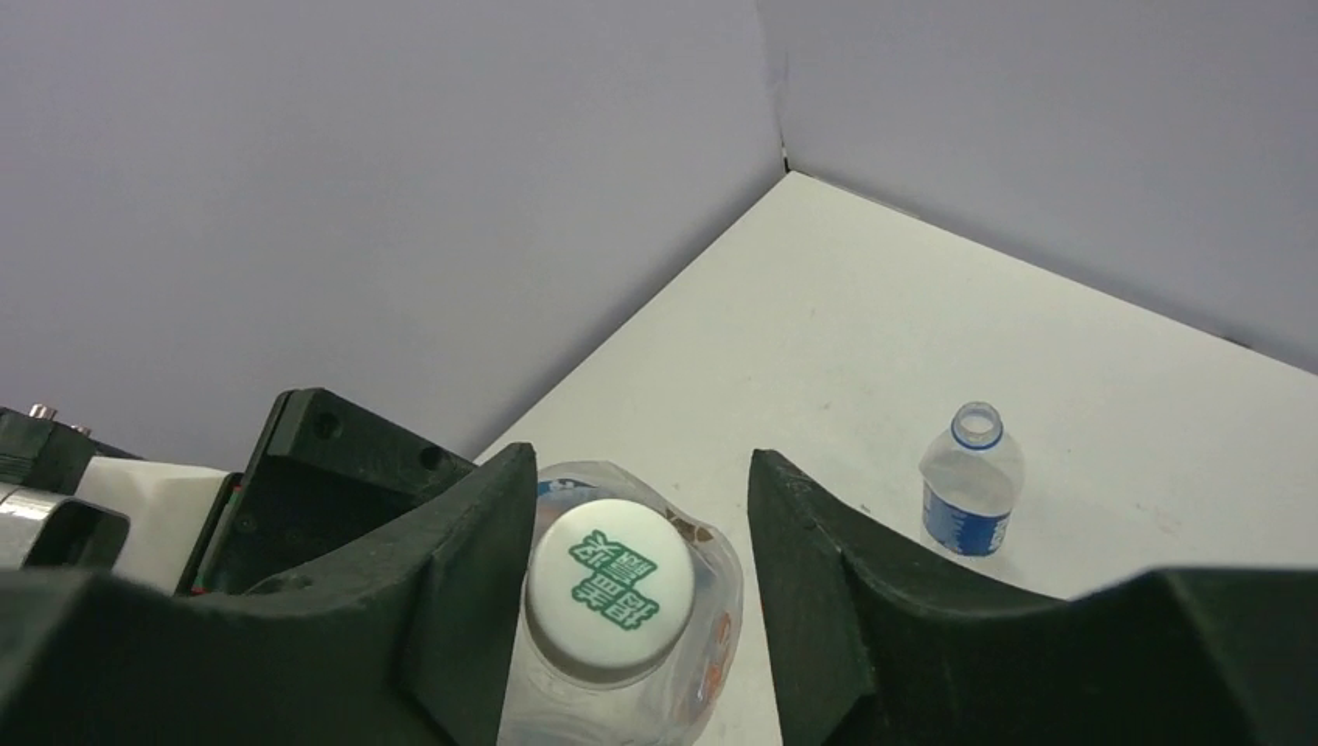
If a text caption were centered exactly between the short bottle at [972, 465] and the white cap at [611, 575], on which side of the caption would the short bottle at [972, 465] be: right or left? right
Taking min over x of the image's centre point and the short bottle at [972, 465], which would be picked, the object or the centre? the centre
A laser rangefinder at the camera fires one pulse that strikes both the short bottle at [972, 465] and the white cap at [611, 575]. Does the reflection off the short bottle at [972, 465] come back later? yes
